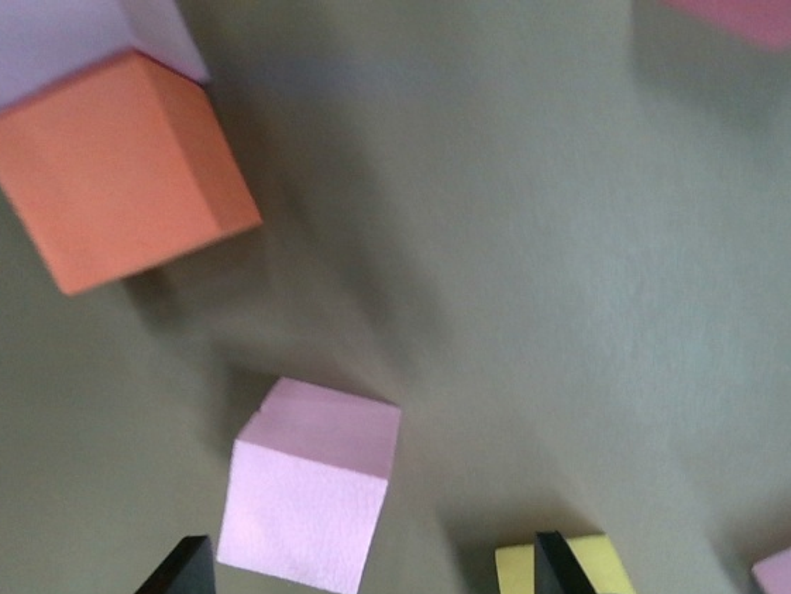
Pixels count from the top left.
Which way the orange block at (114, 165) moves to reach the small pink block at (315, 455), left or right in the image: right.
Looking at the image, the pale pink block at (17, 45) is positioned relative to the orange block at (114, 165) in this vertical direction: up.
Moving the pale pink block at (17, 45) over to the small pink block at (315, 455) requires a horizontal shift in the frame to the right.
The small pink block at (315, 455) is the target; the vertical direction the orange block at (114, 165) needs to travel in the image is down.
